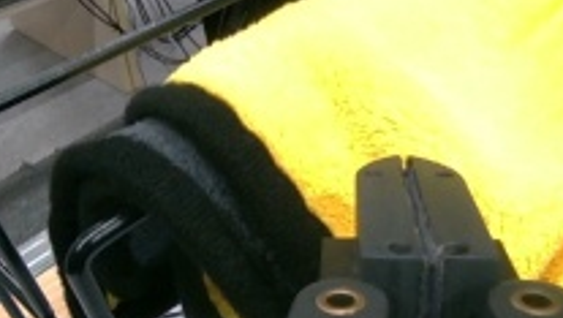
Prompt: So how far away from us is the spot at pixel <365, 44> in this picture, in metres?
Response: 0.135m

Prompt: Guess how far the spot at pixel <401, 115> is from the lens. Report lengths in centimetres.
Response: 12.8cm

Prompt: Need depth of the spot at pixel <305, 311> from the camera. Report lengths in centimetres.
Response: 6.6cm

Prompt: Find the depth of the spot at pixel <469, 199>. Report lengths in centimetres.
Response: 8.9cm

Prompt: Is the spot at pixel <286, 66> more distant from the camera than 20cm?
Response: nope

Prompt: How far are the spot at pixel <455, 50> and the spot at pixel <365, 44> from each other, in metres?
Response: 0.027m

